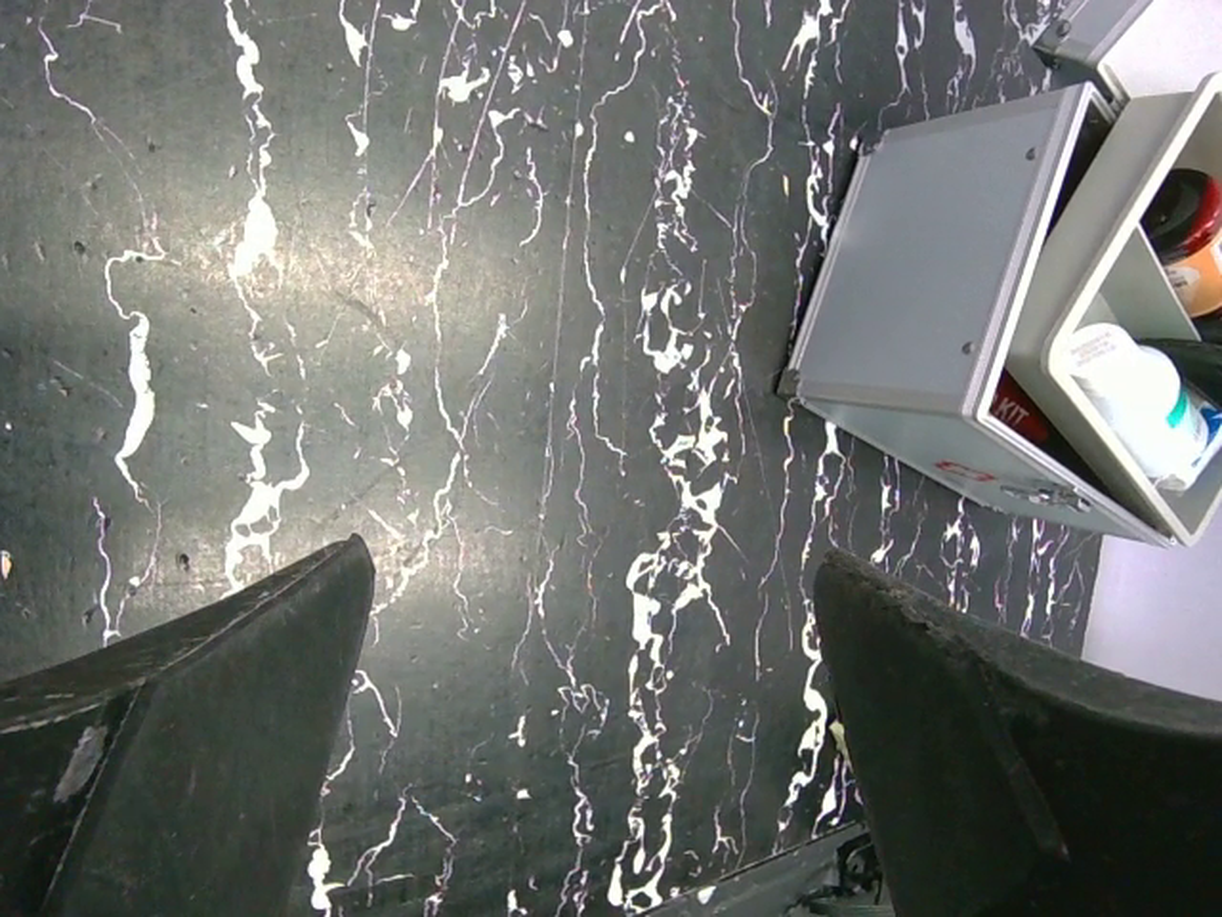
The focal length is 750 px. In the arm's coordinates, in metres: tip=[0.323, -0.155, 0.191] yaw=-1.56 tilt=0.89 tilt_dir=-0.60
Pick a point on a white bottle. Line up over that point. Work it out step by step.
White bottle: pixel (1131, 381)
Going straight down, the gripper lands at: (338, 446)
Error right in the image ≈ 0.314 m
Error up in the image ≈ 0.022 m
Image right, in the arm's axes = (cos(yaw), sin(yaw)) = (cos(-1.56), sin(-1.56)) = (0.011, -1.000)
Image up, in the arm's axes = (-sin(yaw), cos(yaw)) = (1.000, 0.011)
Move = error right × image right + error up × image up = 0.314 × (0.011, -1.000) + 0.022 × (1.000, 0.011) = (0.025, -0.314) m
Target = tip + move = (0.323, -0.155) + (0.025, -0.314) = (0.348, -0.469) m
Length of the move = √(0.025² + (-0.314)²) = 0.315 m
Lined up before moving (within 0.02 m)? 0.315 ≥ 0.02, so no
